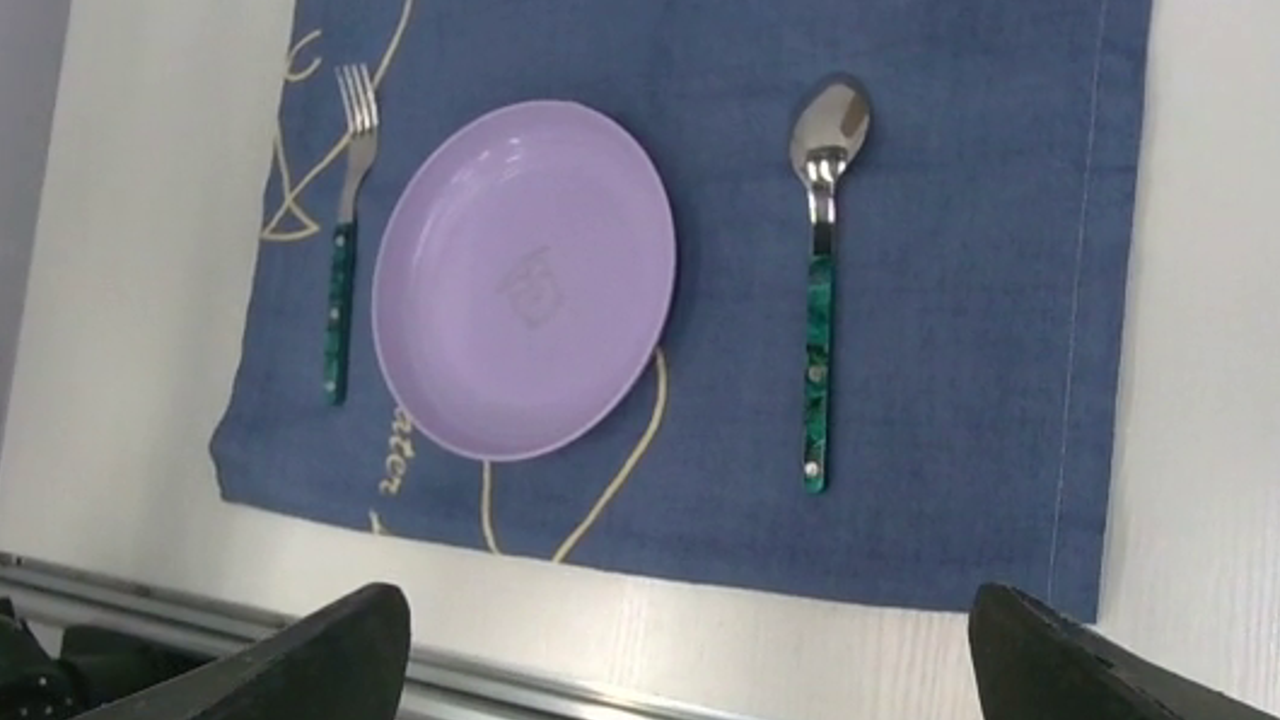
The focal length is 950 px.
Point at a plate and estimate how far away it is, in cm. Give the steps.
Position in the image: (530, 252)
Edge pixels: (524, 105), (524, 457)
Size in the image = 457 - 105 = 352 px
Real size ~ 19.8 cm
Distance from the camera = focal length * real size / size in the image = 950 * 19.8 / 352 = 53.4 cm
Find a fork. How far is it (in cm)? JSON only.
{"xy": [353, 78], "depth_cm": 61.2}
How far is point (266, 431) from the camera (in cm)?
61.2
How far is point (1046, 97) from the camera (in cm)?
42.8
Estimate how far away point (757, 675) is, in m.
0.468
